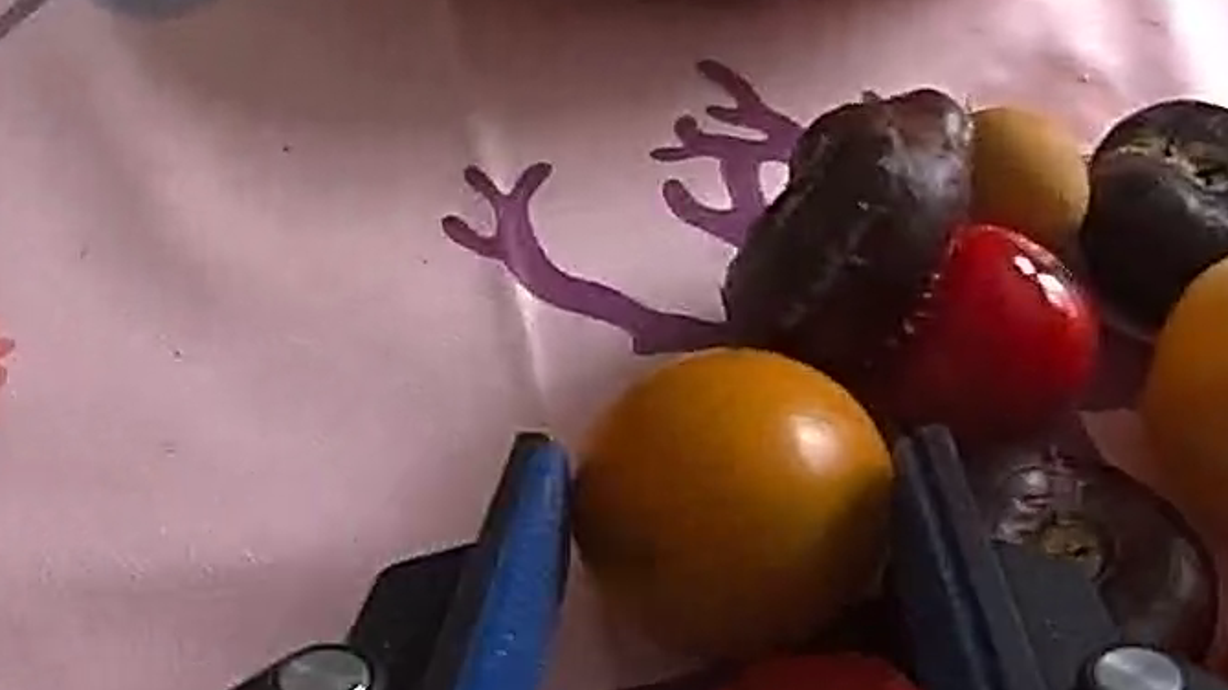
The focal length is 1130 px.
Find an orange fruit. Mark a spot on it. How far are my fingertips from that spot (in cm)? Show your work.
Where the fingertips would meet: at (724, 485), depth ≈ 13.1 cm
Orange fruit: at (735, 498), depth ≈ 11.3 cm
Ahead = object depth - fingertip depth = 11.3 - 13.1 = -1.8 cm
Right of the fingertips ≈ 0.1 cm
Down from the fingertips ≈ -0.3 cm
Total distance = √(ahead² + right² + down²) = √((-1.8)² + 0.1² + (-0.3)²) = 1.8 cm
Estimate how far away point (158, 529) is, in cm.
14.4
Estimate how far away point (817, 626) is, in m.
0.12
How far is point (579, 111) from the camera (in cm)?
20.5
